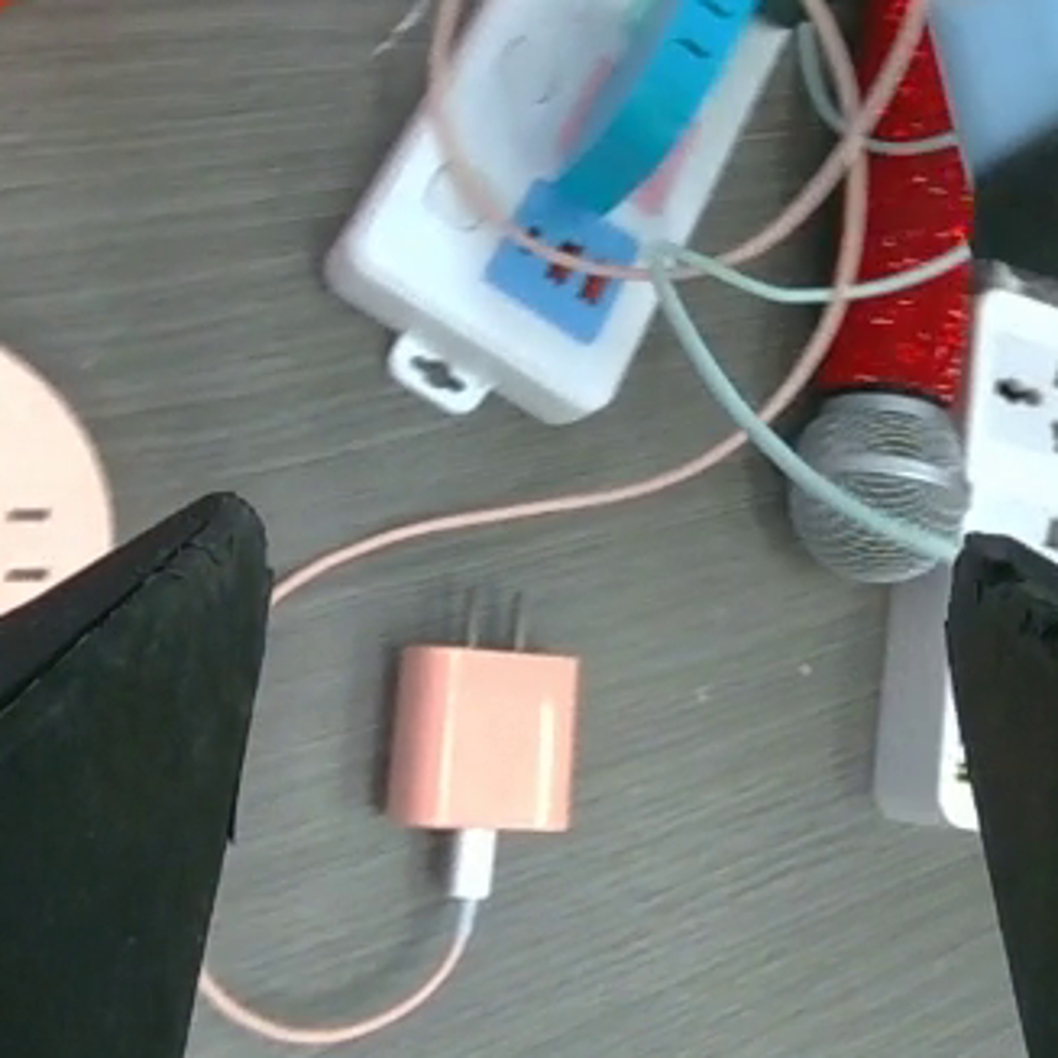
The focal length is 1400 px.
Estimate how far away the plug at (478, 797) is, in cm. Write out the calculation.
Real size ≈ 6.3 cm
Opposite edges: (469, 901), (493, 640)
Size in the image = sqrt((493 - 469)^2 + (901 - 640)^2) = 262 px
Distance = focal length * real size / size in the image = 1400 * 6.3 / 262 = 33.7 cm
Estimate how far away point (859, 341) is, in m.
0.399
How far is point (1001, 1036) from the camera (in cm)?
41.1
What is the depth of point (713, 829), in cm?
38.4
